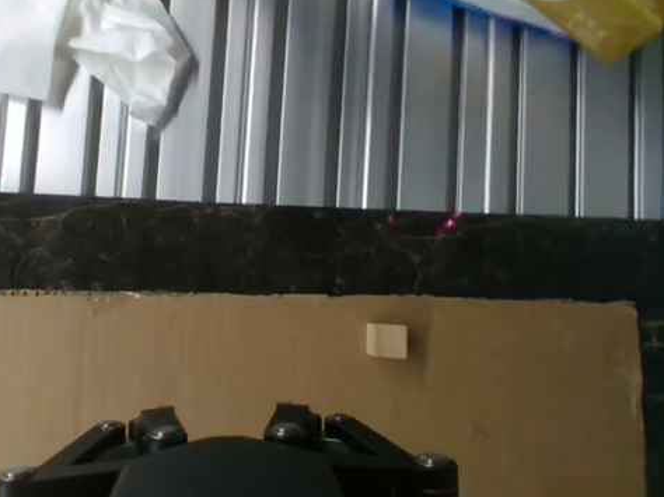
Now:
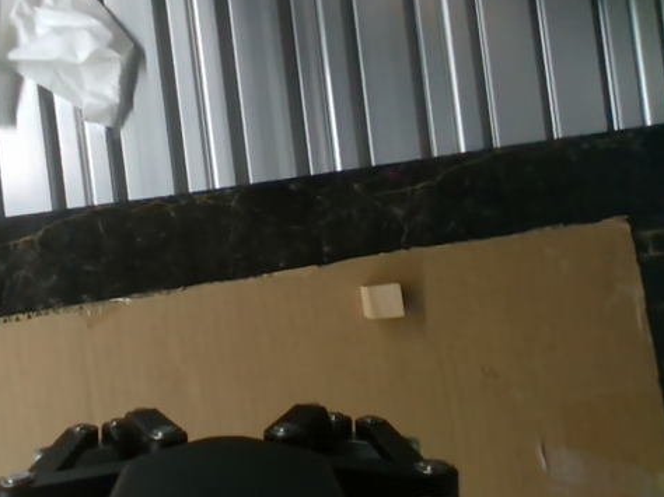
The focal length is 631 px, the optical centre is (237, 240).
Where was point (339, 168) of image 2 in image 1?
[365, 206]
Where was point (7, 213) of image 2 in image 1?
[36, 190]
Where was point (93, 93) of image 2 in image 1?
[142, 92]
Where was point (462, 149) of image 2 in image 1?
[486, 210]
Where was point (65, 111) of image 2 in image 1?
[112, 104]
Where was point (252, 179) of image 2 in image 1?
[279, 202]
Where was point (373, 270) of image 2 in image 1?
[382, 309]
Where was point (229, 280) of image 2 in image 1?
[239, 294]
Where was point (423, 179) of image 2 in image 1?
[444, 232]
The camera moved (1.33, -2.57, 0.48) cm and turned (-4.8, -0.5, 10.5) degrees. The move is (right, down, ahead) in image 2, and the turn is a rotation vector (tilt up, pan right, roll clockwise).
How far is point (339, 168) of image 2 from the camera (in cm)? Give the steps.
In image 1: (365, 206)
Lens distortion: small
Corrected for the turn = (365, 206) rotated by (4.8, 0.5, -10.5) degrees = (359, 129)
Disparity in y = 129 - 168 = -39 px
Pixels from centre = 129 - 240 = -111 px
Depth = (focal length * move down - pixels from centre * move ahead) / disparity = (631 * (-2.57) - (-111) * 0.48) / (-39) = (-1621.67 - (-53.28)) / (-39) = -1568.39 / (-39) = 40.2 cm
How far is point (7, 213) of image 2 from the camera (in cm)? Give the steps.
In image 1: (36, 190)
Lens distortion: small
Corrected for the turn = (36, 190) rotated by (4.8, 0.5, -10.5) degrees = (30, 174)
Disparity in y = 174 - 213 = -39 px
Pixels from centre = 174 - 240 = -66 px
Depth = (focal length * move down - pixels from centre * move ahead) / disparity = (631 * (-2.57) - (-66) * 0.48) / (-39) = (-1621.67 - (-31.68)) / (-39) = -1589.99 / (-39) = 40.8 cm
